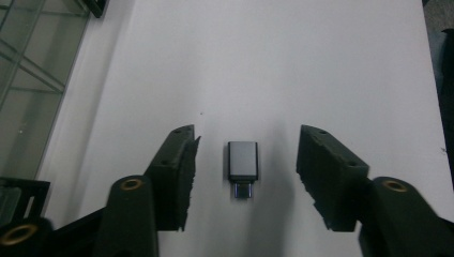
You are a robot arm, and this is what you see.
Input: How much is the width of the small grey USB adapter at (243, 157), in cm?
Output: ~1.4 cm
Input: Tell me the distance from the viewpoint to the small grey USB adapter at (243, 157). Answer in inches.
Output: ~4.4 in
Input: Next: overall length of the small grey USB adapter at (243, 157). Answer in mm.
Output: ~26 mm
